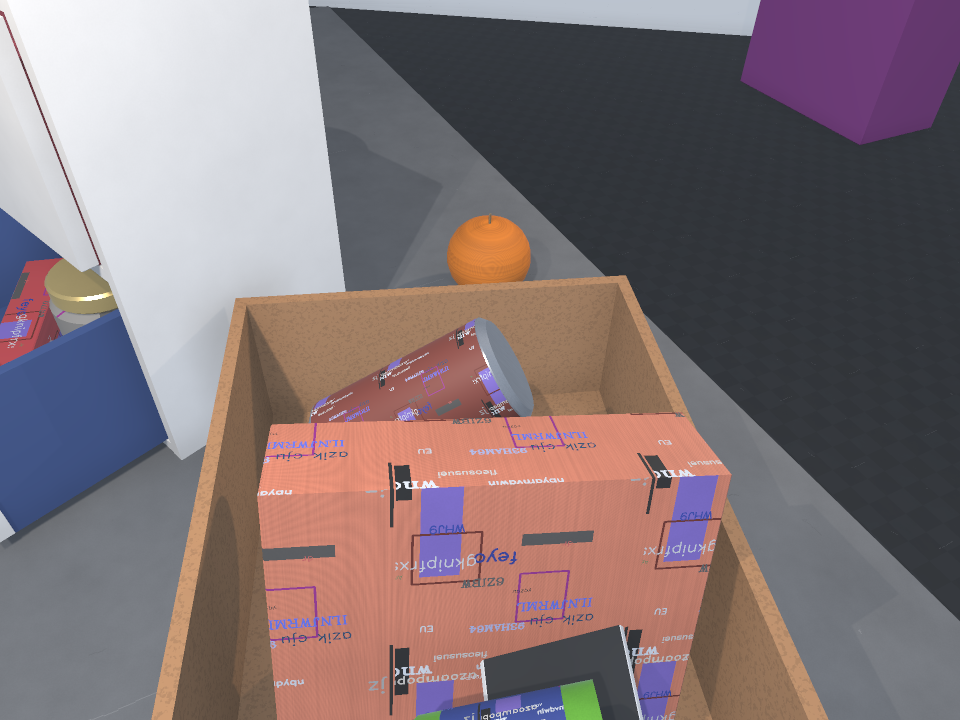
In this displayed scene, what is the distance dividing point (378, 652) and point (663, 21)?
3.369m

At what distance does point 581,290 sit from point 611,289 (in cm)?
2.4

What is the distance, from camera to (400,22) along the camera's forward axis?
3256mm

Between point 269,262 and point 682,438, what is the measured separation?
34.4 cm

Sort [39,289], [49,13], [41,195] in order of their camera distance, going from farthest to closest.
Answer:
[39,289], [41,195], [49,13]

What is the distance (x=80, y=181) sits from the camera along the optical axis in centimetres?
43.5

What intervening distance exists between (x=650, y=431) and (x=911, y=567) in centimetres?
111.3

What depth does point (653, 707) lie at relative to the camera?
42.5 centimetres

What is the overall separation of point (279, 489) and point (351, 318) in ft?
0.854

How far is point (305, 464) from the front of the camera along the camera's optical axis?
34.8 cm

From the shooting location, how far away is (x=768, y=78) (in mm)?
2692

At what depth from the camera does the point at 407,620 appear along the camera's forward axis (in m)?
0.368

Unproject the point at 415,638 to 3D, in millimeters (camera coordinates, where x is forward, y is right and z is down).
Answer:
(374, -32, 139)

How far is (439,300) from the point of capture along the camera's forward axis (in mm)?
573

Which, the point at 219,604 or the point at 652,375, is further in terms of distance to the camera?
the point at 652,375

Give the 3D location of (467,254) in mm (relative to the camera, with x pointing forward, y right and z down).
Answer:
(714, -12, -101)

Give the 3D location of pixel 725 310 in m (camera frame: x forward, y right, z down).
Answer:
(1.769, 0.581, -0.117)

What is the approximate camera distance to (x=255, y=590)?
509 mm

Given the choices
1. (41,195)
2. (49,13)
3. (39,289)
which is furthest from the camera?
(39,289)

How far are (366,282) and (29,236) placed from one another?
1.041ft

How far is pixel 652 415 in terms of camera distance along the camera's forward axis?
409mm

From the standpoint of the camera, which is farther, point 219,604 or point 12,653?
point 12,653

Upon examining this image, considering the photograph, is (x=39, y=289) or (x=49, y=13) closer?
(x=49, y=13)
